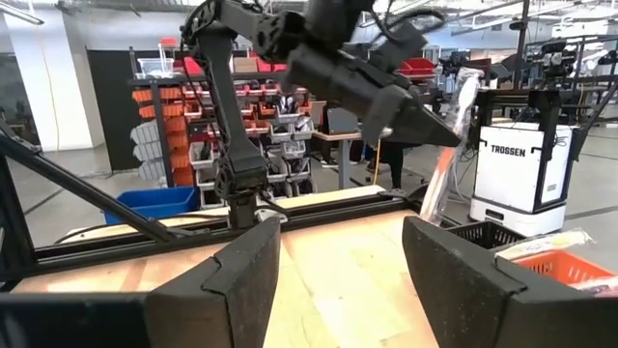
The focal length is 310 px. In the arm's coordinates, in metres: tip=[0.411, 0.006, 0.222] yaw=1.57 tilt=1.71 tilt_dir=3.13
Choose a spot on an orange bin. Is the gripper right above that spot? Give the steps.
Orange bin: at (556, 264)
Spot straight below the gripper: below the picture
Error right in the picture ≈ 0.289 m
Error up in the picture ≈ 0.255 m
Picture right, in the arm's axes = (cos(yaw), sin(yaw)) = (cos(1.57), sin(1.57)) = (0.001, 1.000)
Picture up, in the arm's axes = (-sin(yaw), cos(yaw)) = (-1.000, 0.001)
Move = error right × picture right + error up × picture up = 0.289 × (0.001, 1.000) + 0.255 × (-1.000, 0.001) = (-0.255, 0.289) m
Target = tip + move = (0.411, 0.006) + (-0.255, 0.289) = (0.156, 0.295) m
Length of the move = √((-0.255)² + 0.289²) = 0.385 m
Lined up (within 0.02 m)? 0.385 ≥ 0.02, so no
